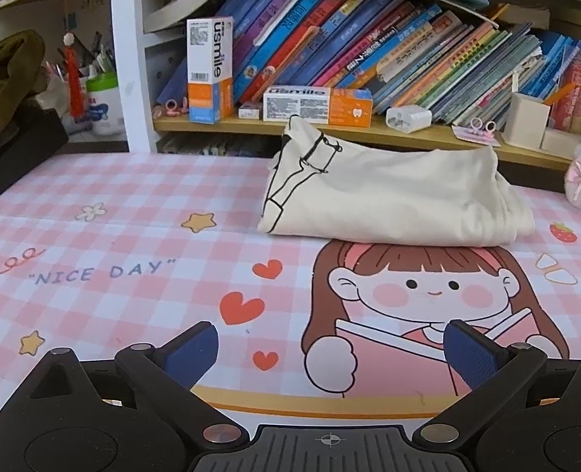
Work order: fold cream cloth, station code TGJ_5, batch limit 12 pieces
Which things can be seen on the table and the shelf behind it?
There is a cream cloth on a pink checked table cover, with a row of colorful books or folders and some small boxes on the shelf behind.

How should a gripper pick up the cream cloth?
Pinch a raised fold gently and lift slowly.

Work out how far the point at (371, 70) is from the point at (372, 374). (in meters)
0.413 metres

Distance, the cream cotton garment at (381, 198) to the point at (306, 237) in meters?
0.077 metres

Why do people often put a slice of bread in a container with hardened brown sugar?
The sugar takes up moisture from the bread and softens again.

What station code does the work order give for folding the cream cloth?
The station code is TGJ_5.

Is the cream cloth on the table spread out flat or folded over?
The cream cloth is folded over.

